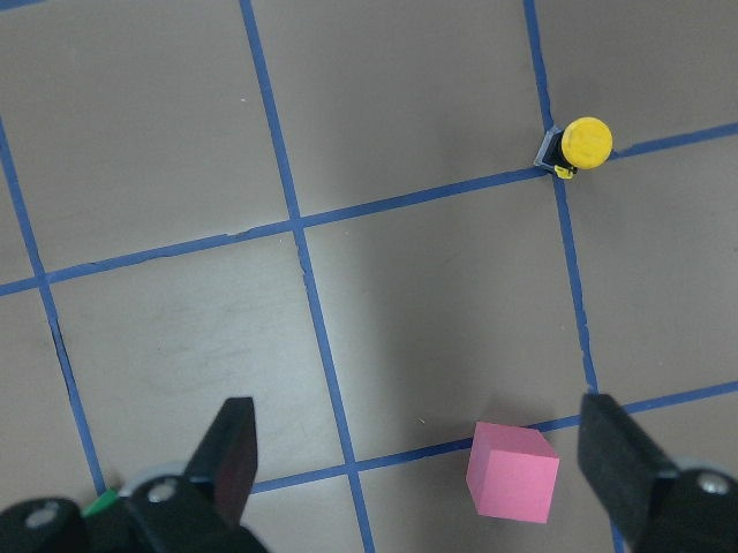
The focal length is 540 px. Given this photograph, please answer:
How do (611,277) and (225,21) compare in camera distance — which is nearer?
(225,21)

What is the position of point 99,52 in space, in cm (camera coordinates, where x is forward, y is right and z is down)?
(46.4, -24.1, -19.2)

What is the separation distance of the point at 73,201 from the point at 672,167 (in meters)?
0.539

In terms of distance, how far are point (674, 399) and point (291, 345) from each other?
1.203ft

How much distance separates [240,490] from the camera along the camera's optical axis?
129mm

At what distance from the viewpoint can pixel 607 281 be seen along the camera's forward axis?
19.60 inches

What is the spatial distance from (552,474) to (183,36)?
1.606ft

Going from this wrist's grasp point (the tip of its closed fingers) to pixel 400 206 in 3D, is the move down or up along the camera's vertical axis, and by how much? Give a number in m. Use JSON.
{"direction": "up", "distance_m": 0.100}

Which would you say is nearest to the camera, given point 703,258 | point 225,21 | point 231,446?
point 231,446

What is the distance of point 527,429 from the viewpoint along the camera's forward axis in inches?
20.21

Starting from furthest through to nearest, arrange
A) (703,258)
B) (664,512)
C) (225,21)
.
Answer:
(703,258)
(225,21)
(664,512)

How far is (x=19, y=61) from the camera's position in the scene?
46.4 centimetres

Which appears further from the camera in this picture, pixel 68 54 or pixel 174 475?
pixel 68 54

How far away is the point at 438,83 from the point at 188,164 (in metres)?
0.232

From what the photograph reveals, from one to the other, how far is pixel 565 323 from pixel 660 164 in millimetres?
166

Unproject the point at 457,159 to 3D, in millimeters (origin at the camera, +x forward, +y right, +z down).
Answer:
(481, 70, -103)

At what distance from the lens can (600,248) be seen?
0.494 metres

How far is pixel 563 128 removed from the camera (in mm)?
479

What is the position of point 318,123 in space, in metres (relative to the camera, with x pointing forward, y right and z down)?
(0.475, -0.052, -0.133)

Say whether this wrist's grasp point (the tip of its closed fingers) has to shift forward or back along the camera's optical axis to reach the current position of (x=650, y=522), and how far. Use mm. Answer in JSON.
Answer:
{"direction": "back", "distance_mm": 70}

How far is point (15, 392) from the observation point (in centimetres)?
50.1

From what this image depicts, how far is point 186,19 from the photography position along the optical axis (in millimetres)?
462

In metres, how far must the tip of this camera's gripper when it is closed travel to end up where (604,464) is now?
0.053

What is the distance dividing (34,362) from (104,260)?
4.64 inches

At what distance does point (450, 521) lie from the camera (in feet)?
1.718

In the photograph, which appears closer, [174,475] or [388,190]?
[174,475]

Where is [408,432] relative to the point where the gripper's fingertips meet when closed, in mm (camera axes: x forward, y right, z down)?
(353, 17, 111)
